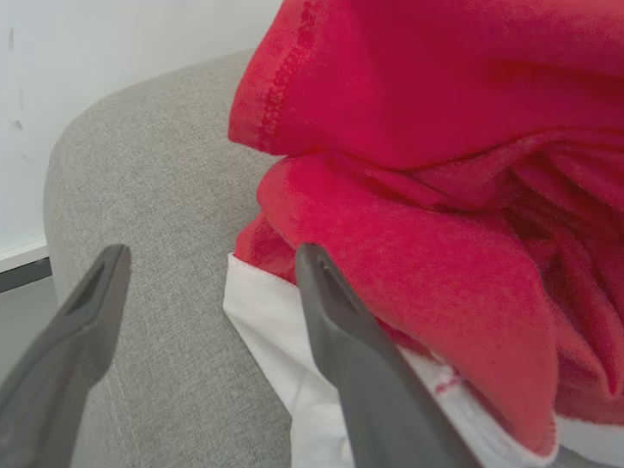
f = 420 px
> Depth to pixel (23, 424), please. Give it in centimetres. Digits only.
5.6
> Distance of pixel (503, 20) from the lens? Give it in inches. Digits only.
3.9
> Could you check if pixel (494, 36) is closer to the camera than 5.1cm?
no
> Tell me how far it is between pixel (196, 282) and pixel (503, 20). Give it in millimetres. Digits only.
154
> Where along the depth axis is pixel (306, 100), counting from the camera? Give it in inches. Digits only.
4.7
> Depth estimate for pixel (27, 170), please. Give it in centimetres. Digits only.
44.4
